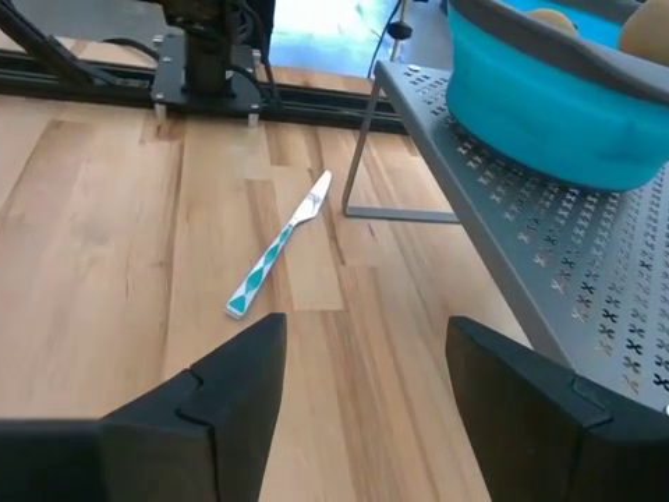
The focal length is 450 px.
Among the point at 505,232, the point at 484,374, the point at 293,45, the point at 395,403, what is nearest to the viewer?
the point at 484,374

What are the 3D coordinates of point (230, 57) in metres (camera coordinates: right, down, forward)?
(-0.122, -0.227, 0.532)

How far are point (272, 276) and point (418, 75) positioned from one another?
0.20 meters

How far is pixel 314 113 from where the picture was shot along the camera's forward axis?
1.913ft

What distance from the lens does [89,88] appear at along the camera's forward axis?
0.51m

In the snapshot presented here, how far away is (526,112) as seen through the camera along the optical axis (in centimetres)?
23.3

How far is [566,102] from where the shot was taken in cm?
21.3

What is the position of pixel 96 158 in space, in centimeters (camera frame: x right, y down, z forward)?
(-23.4, -9.1, 44.3)

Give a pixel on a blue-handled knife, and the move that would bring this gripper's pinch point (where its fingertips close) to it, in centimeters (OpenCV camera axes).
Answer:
(278,248), offset (-6.0, -2.1, 28.7)

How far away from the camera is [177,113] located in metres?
0.54

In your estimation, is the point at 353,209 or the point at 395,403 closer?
the point at 395,403

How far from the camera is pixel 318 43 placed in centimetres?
300.5

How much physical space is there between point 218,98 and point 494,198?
405 millimetres

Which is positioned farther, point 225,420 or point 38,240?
point 38,240

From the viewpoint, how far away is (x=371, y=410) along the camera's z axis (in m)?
0.30

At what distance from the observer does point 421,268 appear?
1.399 ft

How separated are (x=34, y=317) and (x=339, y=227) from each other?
26.1 centimetres

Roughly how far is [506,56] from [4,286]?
13.87 inches
